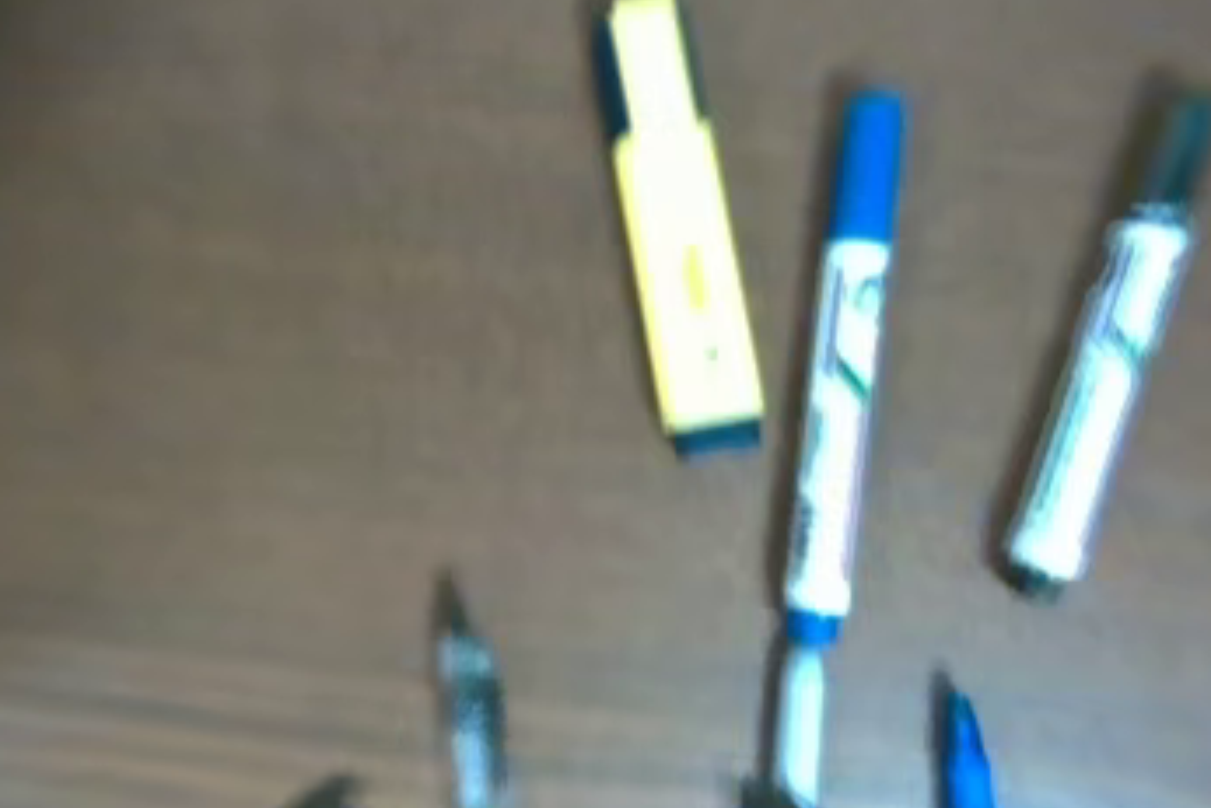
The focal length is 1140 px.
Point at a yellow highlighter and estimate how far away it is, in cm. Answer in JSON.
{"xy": [652, 99], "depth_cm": 28.8}
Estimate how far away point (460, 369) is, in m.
0.30
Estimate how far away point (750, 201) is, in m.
0.30
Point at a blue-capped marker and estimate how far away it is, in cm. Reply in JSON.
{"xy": [855, 264], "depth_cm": 28.7}
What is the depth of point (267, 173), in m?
0.30
